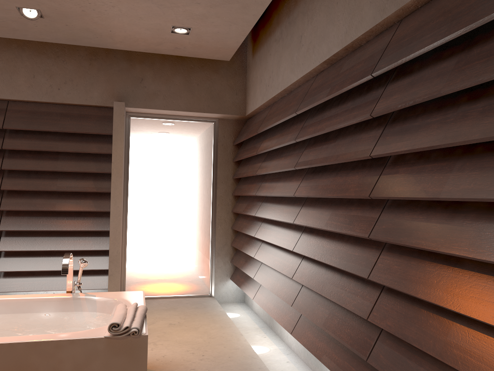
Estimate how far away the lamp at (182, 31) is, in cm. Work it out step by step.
Opposite edges: (171, 29), (190, 31)
Real span: about 16.1 cm
Span in pixels = sqrt((190 - 171)^2 + (31 - 29)^2) = 19 px
Focal length: about 430 px
Depth = focal length * real span / span in pixels = 430 * 16.1 / 19 = 364.4 cm
